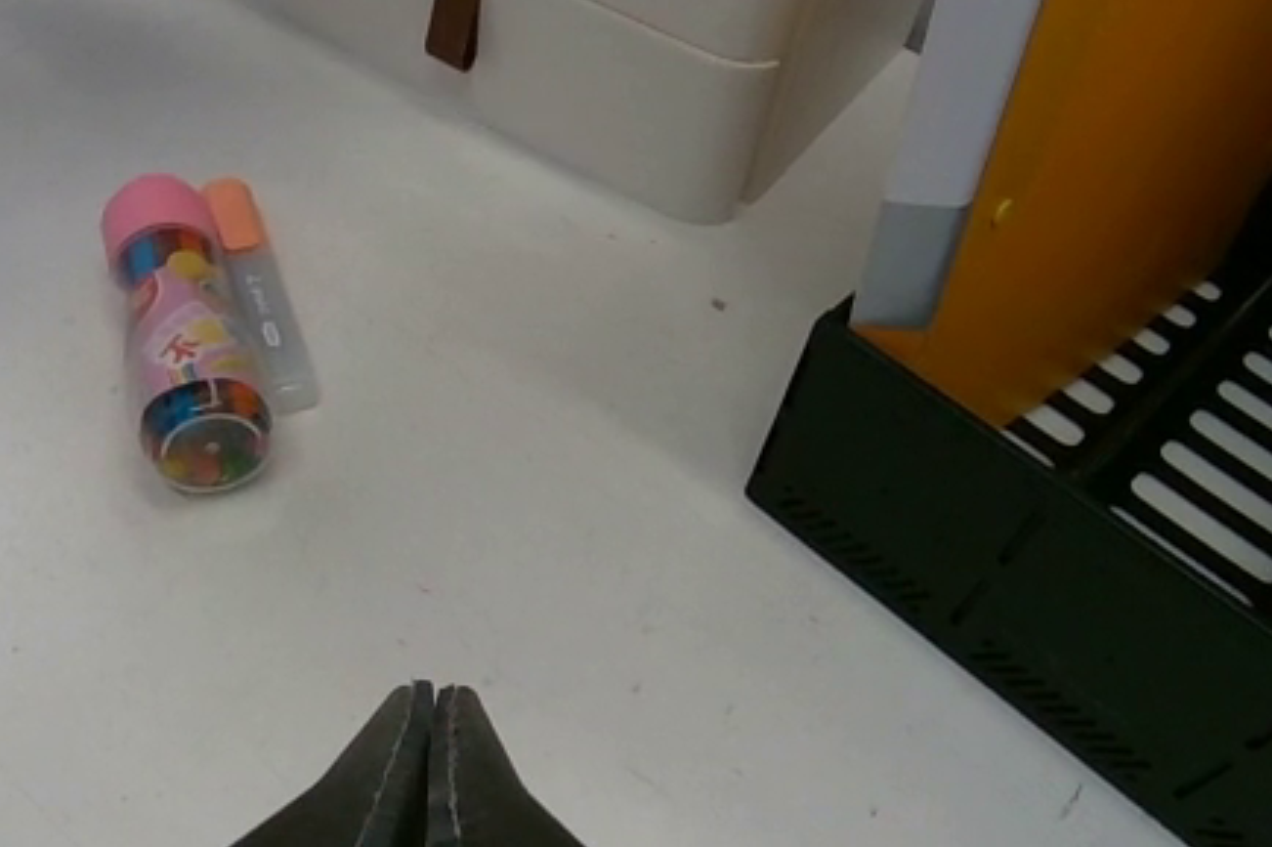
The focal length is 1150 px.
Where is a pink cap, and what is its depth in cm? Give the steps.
Position in the image: (159, 203)
Edges: (102, 225), (202, 199)
Apparent span = sqrt((202 - 102)**2 + (225 - 199)**2) = 103 px
Real span ~ 3.7 cm
Depth = focal length * real span / apparent span = 1150 * 3.7 / 103 = 41.3 cm
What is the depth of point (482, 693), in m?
0.367
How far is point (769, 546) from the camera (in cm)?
40.3
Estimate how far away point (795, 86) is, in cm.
46.6
